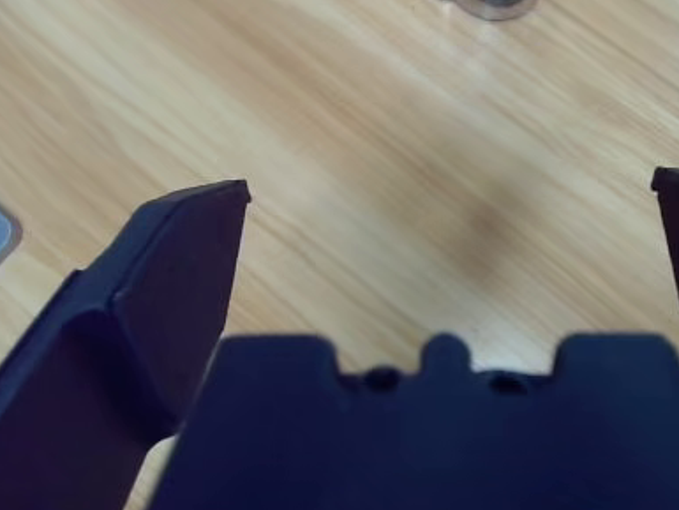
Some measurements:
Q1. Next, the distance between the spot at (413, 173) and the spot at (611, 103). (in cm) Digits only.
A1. 13.6

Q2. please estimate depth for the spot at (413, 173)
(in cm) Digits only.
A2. 32.0

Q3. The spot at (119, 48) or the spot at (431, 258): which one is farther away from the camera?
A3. spot at (119, 48)

